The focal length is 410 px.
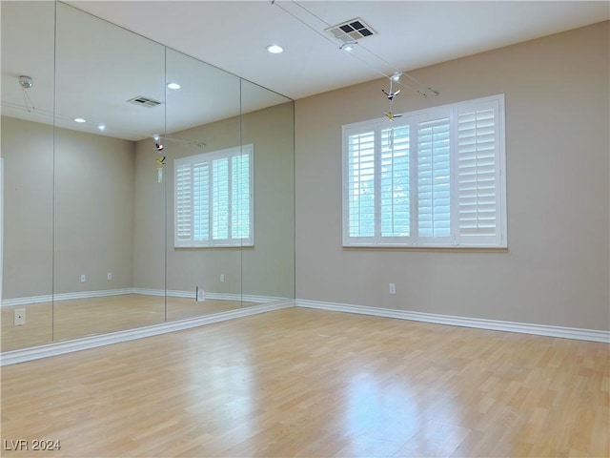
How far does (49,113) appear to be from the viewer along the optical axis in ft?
11.6

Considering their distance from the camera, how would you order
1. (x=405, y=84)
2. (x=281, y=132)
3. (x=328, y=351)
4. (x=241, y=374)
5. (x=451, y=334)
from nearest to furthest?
1. (x=241, y=374)
2. (x=328, y=351)
3. (x=451, y=334)
4. (x=405, y=84)
5. (x=281, y=132)

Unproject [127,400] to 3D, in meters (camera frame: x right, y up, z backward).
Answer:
(-1.04, -1.00, -2.43)

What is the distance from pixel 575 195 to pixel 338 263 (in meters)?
2.77

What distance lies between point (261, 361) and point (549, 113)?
3580mm

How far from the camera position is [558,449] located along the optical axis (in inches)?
72.2

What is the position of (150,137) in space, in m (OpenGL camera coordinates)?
(-1.66, 0.97, -4.42)

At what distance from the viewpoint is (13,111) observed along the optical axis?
3289mm

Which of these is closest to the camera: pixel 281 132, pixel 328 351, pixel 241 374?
pixel 241 374

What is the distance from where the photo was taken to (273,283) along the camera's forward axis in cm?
563

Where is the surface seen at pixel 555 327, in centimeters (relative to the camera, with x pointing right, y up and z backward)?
(241, -95, -399)

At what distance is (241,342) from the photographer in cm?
387

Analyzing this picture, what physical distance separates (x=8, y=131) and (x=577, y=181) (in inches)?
195

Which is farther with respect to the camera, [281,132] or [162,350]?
[281,132]

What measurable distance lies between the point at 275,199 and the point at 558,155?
3.35m

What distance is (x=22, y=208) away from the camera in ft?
11.1

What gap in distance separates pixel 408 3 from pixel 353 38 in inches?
28.5

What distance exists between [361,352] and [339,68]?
3.24 metres

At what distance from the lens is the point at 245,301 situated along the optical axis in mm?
5273

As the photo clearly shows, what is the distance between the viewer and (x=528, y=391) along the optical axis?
2.53 meters

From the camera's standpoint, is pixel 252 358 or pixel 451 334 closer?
pixel 252 358

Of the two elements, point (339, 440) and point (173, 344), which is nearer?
point (339, 440)

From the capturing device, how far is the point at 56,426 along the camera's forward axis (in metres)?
2.08
